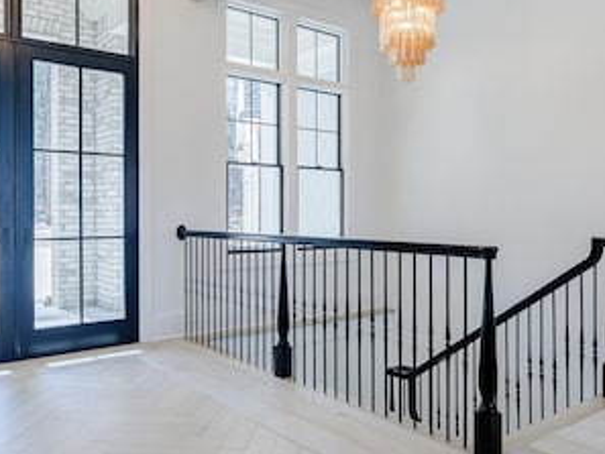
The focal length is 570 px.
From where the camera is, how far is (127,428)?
291 centimetres

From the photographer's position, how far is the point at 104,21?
4.55 metres

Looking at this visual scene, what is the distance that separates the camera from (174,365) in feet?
13.5

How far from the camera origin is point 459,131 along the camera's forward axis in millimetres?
5956

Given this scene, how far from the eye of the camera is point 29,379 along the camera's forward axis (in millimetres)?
3728

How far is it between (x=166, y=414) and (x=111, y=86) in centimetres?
274

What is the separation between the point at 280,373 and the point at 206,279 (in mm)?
1433

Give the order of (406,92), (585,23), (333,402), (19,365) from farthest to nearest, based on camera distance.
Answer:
(406,92) > (585,23) > (19,365) > (333,402)

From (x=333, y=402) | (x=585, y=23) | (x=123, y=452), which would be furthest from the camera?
(x=585, y=23)

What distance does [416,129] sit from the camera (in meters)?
6.38

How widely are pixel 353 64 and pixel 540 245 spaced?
2.84m

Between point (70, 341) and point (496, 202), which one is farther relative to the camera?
point (496, 202)

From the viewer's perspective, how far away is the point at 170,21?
16.0 feet

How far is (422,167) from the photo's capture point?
20.8ft

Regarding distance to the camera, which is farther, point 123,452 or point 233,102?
point 233,102

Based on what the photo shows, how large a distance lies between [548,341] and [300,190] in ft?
9.31

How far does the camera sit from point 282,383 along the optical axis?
3727 mm

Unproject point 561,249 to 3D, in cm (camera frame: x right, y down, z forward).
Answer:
(234, 20, 518)

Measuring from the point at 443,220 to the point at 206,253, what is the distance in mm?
2642

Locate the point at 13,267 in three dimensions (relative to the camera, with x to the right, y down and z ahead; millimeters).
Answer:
(-2113, 295, 4113)

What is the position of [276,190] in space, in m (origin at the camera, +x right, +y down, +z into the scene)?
(-0.28, -0.38, 5.89)

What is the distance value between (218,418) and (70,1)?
3374 millimetres

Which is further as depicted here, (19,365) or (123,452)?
(19,365)
